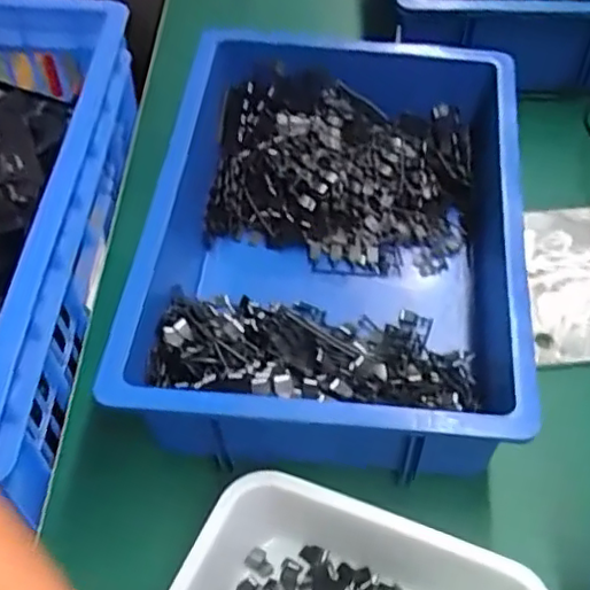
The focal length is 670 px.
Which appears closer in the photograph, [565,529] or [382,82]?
[565,529]

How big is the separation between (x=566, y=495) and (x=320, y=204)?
1.283 feet

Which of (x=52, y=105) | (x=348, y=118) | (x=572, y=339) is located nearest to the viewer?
(x=572, y=339)

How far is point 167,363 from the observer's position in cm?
53.8

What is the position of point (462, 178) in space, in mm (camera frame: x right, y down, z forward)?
(180, -119, 744)

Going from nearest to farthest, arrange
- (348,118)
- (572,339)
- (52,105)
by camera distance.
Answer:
(572,339) → (348,118) → (52,105)

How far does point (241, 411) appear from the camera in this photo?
0.47 m

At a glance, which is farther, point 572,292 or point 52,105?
point 52,105

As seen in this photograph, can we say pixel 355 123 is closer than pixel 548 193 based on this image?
Yes

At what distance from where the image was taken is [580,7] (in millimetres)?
796

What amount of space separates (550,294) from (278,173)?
298 millimetres

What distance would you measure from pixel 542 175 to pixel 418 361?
429mm

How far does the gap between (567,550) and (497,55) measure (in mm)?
519

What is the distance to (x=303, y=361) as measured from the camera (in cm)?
53.8

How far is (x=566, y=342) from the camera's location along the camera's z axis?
63.3 centimetres

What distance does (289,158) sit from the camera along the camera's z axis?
0.72 metres

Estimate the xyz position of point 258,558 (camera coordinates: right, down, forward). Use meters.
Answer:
(-0.029, 0.205, 0.503)

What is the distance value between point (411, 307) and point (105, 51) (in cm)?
49.6

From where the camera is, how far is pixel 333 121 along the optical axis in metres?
0.75

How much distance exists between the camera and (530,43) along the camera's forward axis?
0.83 metres

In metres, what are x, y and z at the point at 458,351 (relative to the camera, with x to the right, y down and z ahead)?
(0.152, 0.053, 0.613)

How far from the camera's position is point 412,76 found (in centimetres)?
76.8

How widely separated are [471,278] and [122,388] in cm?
38.1
